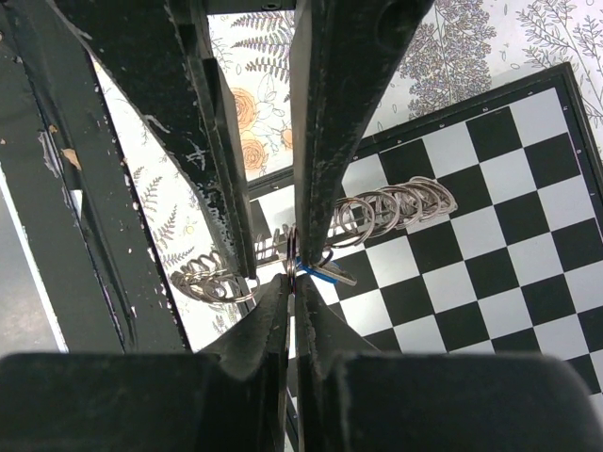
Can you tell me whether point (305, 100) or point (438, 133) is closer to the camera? point (305, 100)
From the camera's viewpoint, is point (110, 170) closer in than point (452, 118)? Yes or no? no
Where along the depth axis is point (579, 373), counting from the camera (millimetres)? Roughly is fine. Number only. 336
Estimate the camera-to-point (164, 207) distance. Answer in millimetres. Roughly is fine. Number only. 379
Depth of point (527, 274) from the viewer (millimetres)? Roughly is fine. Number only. 332
